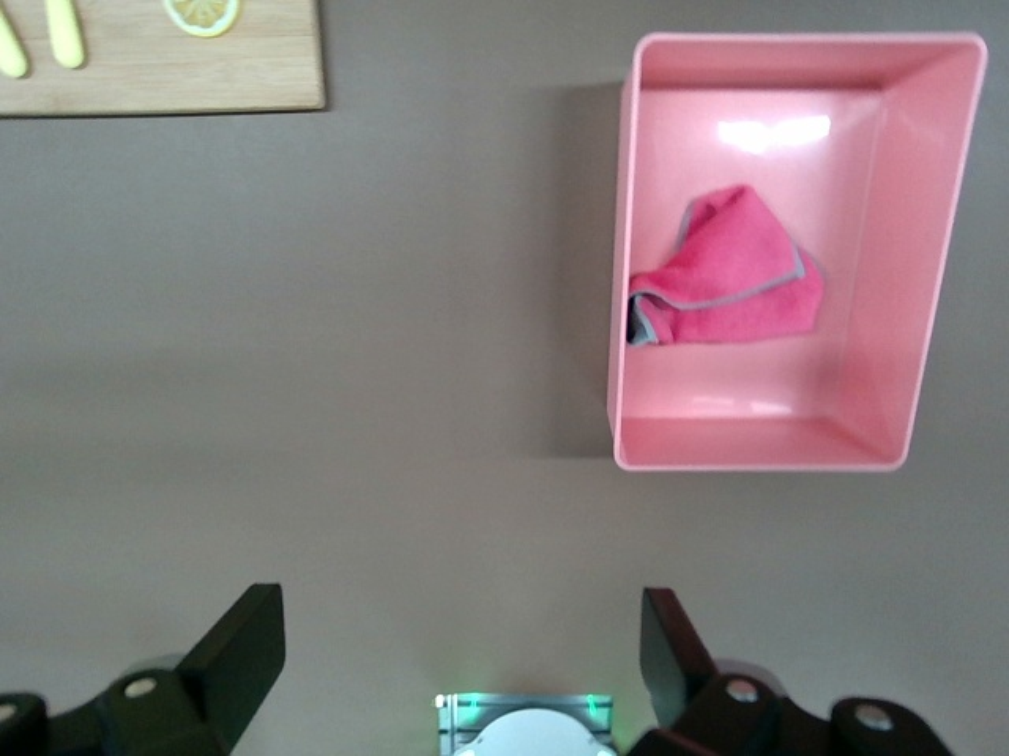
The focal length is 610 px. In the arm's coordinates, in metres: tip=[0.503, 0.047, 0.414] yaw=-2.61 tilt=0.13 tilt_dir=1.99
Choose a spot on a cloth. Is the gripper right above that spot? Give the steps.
Cloth: at (737, 282)
Going straight down, the gripper lands at: (498, 336)
Error right in the image: about 0.204 m
Error up in the image: about 0.052 m
Image right, in the arm's axes = (cos(yaw), sin(yaw)) = (cos(-2.61), sin(-2.61)) = (-0.862, -0.507)
Image up, in the arm's axes = (-sin(yaw), cos(yaw)) = (0.507, -0.862)
Move = error right * image right + error up * image up = 0.204 * (-0.862, -0.507) + 0.052 * (0.507, -0.862) = (-0.149, -0.148) m
Goal = tip + move = (0.503, 0.047) + (-0.149, -0.148) = (0.354, -0.101) m
Distance to move = sqrt((-0.149)^2 + (-0.148)^2) = 0.210 m
Lined up (within 0.02 m)? 0.210 >= 0.02, so no
